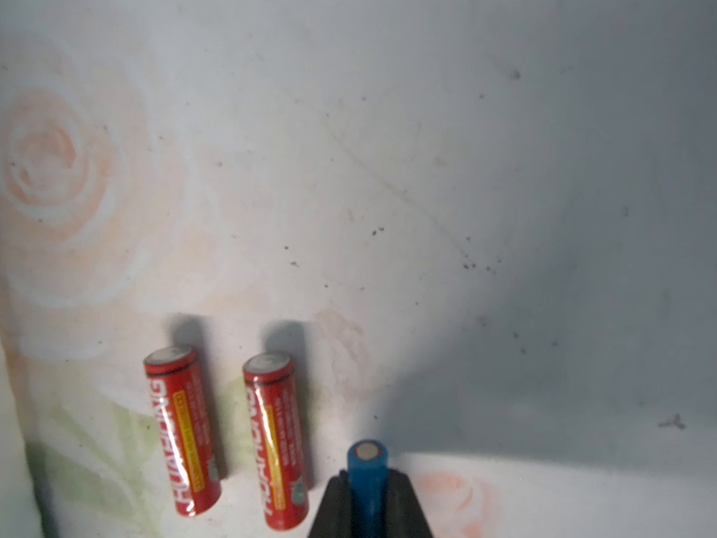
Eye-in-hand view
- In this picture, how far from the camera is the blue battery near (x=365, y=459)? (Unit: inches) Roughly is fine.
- 3 in
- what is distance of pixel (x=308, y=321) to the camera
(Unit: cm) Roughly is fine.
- 10 cm
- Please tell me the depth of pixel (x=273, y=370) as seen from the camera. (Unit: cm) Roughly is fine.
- 9 cm
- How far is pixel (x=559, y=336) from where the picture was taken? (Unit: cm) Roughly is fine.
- 9 cm
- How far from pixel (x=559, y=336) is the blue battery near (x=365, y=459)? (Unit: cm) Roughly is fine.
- 6 cm
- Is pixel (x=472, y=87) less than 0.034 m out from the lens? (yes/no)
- no
